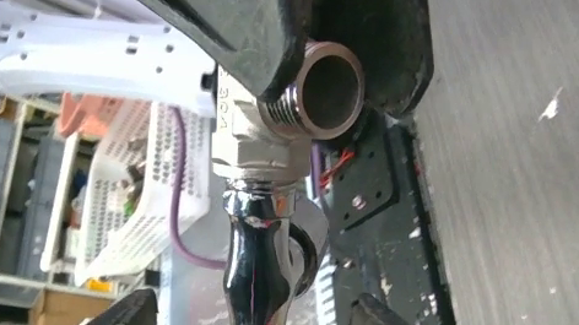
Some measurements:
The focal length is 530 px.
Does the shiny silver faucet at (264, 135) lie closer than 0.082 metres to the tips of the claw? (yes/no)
Yes.
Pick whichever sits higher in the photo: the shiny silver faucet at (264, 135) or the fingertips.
The shiny silver faucet at (264, 135).
